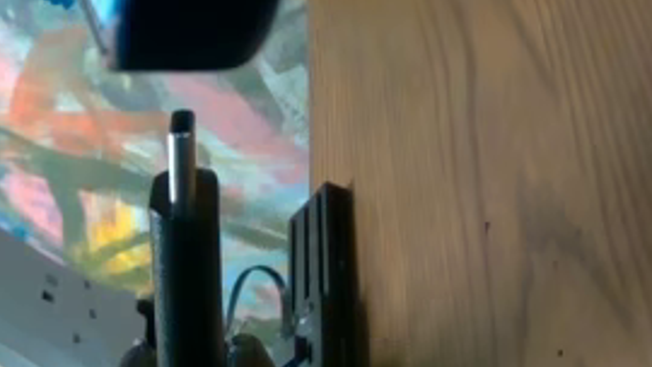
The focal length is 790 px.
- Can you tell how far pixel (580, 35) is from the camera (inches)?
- 18.1 in
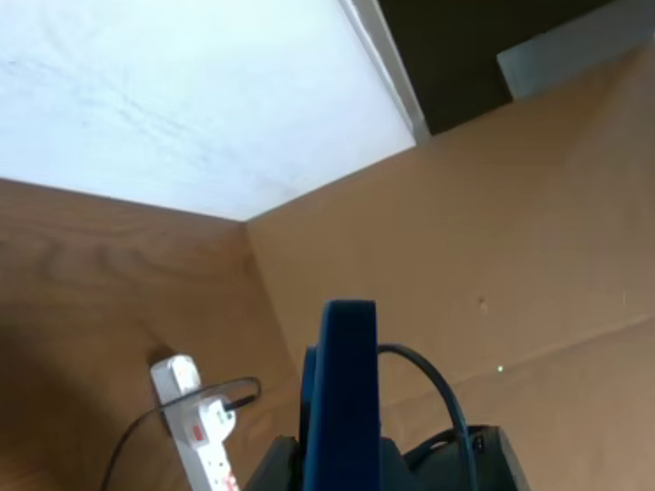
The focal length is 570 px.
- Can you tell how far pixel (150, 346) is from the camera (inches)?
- 26.3 in
